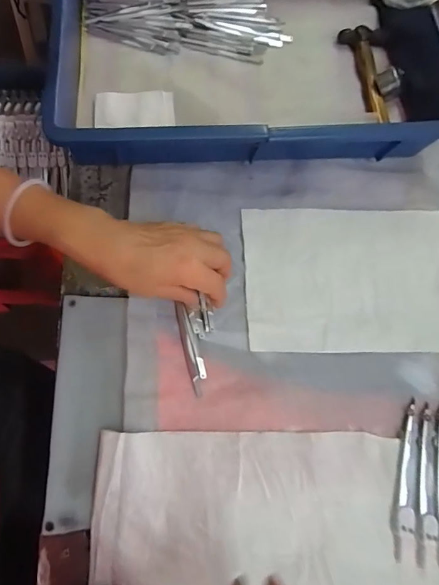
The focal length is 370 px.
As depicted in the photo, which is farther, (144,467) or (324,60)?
(324,60)

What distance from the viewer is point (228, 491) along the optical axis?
1.156 ft

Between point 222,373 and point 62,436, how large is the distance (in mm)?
160

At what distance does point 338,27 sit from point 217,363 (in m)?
0.46

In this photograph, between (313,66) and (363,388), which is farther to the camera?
(313,66)

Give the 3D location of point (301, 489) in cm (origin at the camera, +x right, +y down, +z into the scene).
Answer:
(6.4, 16.9, 36.7)

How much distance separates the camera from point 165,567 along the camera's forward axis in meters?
0.33

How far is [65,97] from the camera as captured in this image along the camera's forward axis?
40.7 centimetres

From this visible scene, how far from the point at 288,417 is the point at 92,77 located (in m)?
0.44

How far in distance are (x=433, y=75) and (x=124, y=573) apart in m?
0.58

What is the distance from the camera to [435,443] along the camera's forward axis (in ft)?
1.31

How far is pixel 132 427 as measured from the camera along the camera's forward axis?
335mm

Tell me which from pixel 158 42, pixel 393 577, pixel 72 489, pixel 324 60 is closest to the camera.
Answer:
pixel 72 489

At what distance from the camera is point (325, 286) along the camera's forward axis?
0.41 metres

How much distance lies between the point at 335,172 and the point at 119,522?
40.7cm

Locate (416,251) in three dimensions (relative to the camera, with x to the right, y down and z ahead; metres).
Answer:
(0.202, -0.050, 0.433)

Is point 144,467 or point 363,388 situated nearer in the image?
point 144,467

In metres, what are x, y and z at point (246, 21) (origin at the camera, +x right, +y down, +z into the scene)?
(0.030, -0.348, 0.438)

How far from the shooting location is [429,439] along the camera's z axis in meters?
0.40

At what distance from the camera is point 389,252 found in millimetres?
428

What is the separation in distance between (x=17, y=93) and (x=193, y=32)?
316mm

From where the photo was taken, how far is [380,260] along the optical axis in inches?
16.72

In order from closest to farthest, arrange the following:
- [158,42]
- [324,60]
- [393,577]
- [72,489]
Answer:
[72,489] → [393,577] → [158,42] → [324,60]
